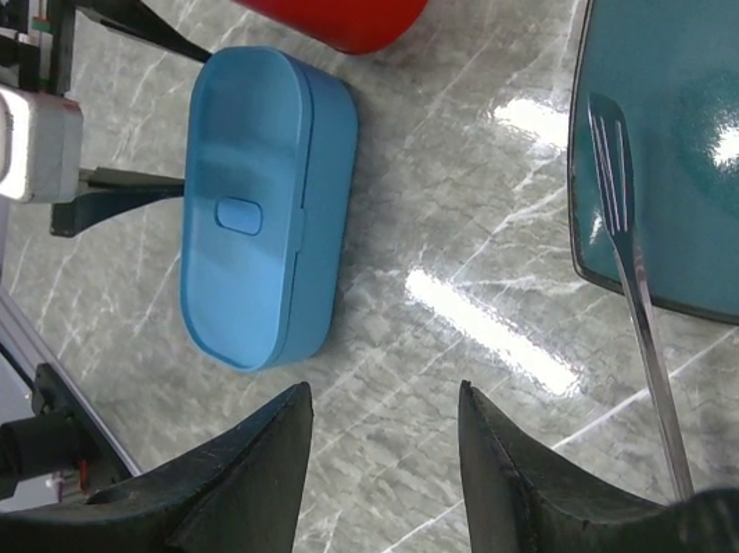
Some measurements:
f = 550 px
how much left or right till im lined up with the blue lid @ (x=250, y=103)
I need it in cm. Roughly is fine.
8 centimetres to the left
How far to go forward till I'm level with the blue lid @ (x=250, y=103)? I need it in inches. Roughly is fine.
9 inches
